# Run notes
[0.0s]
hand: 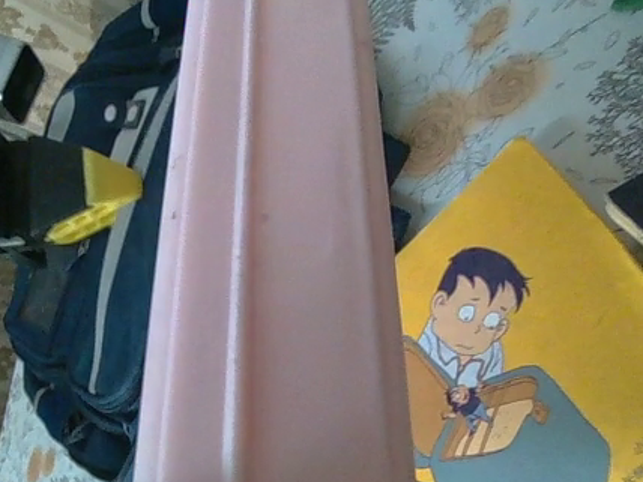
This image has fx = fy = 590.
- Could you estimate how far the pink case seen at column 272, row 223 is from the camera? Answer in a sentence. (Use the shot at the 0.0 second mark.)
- The depth is 6.5 centimeters.
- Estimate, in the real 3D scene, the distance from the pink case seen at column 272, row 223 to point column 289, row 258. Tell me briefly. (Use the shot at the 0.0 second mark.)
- roughly 0.5 centimeters
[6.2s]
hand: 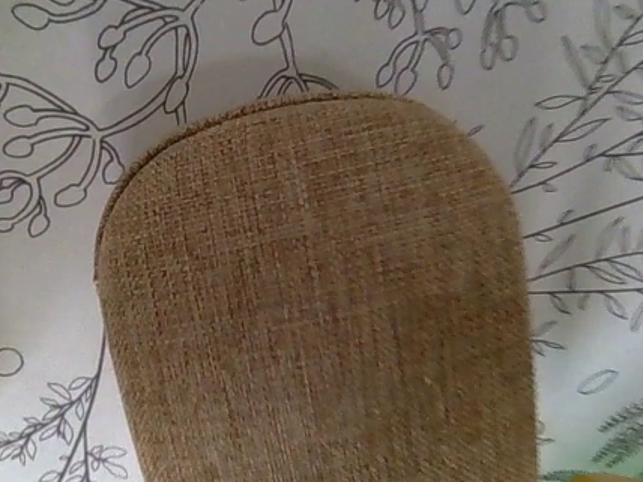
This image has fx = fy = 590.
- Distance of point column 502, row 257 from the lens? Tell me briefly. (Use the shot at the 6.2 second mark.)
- Roughly 8.5 centimeters.
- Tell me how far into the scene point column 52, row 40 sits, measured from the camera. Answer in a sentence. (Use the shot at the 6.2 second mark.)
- The depth is 9.0 centimeters.
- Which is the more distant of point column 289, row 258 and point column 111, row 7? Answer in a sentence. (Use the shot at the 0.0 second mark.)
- Point column 111, row 7 sits farther back.
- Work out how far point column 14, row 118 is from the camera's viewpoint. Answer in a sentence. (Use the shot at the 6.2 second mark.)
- It's about 9.2 centimeters away.
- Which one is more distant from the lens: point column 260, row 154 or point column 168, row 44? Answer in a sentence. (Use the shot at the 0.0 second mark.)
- Point column 168, row 44 is the more distant one.
